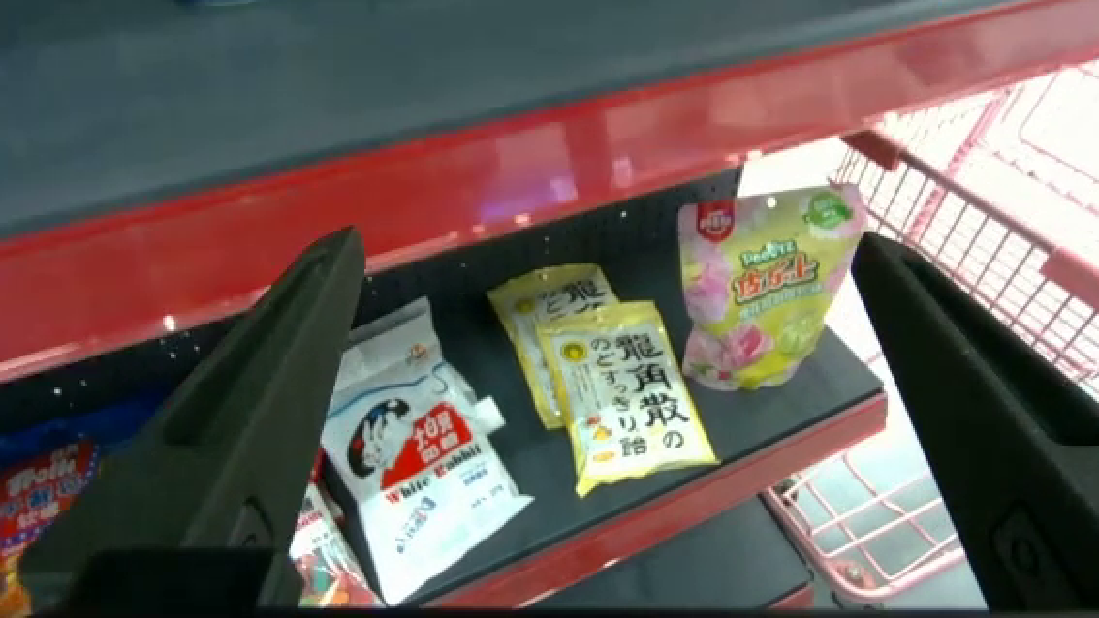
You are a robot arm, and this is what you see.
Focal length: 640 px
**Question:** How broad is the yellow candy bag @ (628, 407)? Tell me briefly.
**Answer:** Something like 0.119 metres.

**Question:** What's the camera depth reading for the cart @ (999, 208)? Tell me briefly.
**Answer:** 0.521 metres, roughly.

